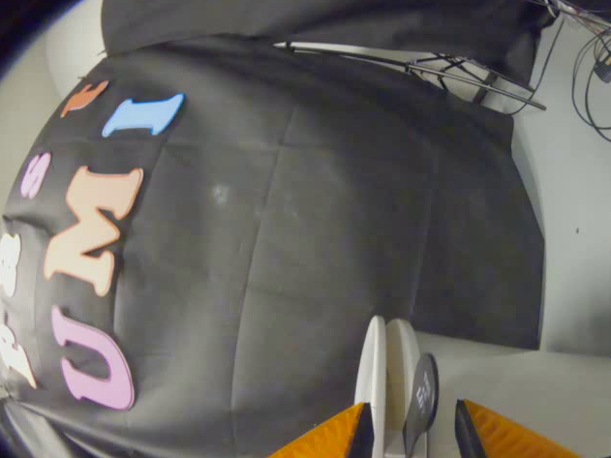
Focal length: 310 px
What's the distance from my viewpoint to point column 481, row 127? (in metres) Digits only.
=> 0.653
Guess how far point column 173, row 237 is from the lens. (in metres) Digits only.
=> 0.688
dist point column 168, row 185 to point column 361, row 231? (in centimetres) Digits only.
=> 50.8
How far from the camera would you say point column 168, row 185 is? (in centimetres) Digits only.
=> 73.3
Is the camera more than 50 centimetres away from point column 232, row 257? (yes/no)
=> Yes
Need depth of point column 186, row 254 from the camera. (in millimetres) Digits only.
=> 667
